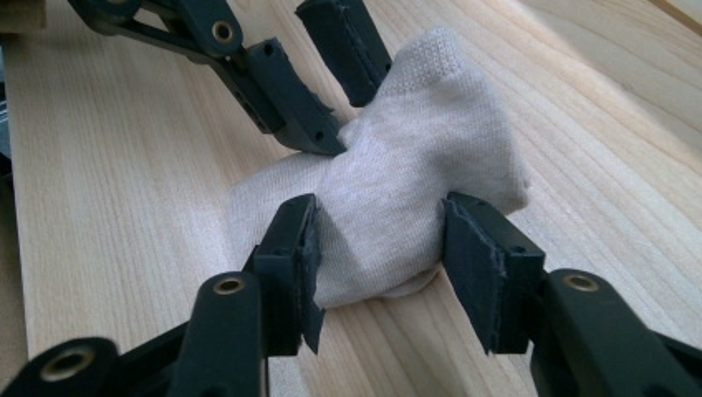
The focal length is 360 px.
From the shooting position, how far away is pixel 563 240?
0.115 metres

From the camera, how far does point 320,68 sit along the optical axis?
158mm

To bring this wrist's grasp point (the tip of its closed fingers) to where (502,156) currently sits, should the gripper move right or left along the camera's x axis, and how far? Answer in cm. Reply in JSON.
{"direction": "right", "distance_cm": 2.6}

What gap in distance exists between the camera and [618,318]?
2.12 inches

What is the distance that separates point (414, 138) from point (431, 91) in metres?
0.012

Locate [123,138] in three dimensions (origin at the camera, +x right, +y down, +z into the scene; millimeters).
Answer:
(-99, -26, 155)

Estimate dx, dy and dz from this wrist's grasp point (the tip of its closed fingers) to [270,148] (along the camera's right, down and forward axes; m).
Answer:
(-0.041, -0.027, 0.031)

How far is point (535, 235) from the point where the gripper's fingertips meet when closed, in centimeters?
5.2

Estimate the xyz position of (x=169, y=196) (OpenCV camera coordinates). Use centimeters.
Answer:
(-7.0, -0.1, 14.0)

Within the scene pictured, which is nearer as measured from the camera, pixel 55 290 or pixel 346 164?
pixel 346 164

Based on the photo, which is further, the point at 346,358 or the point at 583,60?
the point at 583,60

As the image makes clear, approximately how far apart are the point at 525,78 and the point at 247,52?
10.9 centimetres

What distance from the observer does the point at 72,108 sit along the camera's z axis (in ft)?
0.547

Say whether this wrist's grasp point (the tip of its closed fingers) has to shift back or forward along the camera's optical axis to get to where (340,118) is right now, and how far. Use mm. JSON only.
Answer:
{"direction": "forward", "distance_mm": 33}

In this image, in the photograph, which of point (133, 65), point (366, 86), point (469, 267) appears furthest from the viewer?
point (133, 65)

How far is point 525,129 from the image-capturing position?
13.3cm

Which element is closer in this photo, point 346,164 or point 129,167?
point 346,164

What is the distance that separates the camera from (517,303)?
67 mm

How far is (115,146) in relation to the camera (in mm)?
154

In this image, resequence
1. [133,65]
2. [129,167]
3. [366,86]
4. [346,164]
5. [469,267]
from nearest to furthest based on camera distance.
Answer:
[469,267]
[346,164]
[366,86]
[129,167]
[133,65]

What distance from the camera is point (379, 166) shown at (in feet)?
0.322

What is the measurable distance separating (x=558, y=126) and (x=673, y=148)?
1.45 inches

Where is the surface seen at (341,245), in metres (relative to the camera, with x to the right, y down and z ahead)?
(-0.002, 0.012, 0.090)

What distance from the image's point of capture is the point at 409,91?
83 millimetres

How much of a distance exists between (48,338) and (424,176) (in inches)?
5.38

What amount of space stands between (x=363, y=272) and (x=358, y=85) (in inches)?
2.58

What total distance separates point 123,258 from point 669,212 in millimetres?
187
